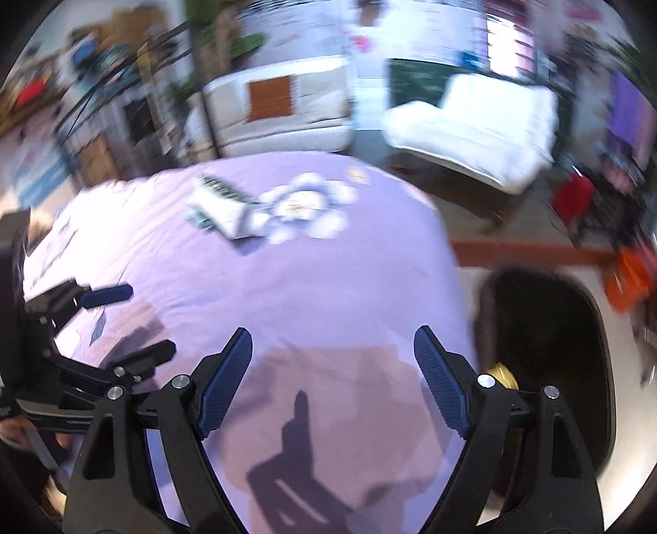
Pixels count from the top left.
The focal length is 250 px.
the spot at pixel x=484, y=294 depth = 25 cm
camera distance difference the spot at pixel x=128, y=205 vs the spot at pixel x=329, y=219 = 13 cm
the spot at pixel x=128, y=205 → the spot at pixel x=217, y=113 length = 150 cm
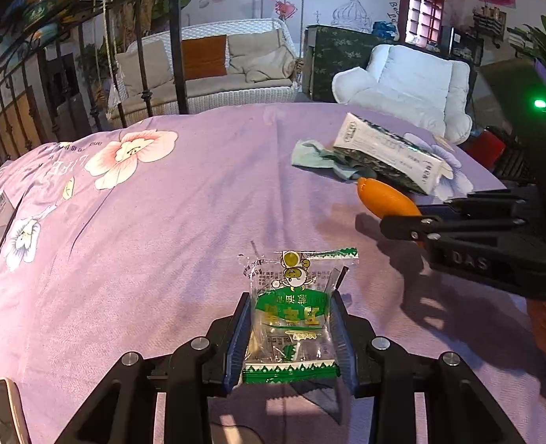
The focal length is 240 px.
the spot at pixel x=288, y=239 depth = 20 cm
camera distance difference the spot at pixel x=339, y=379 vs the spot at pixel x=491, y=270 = 5 cm
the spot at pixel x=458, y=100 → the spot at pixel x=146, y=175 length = 187 cm
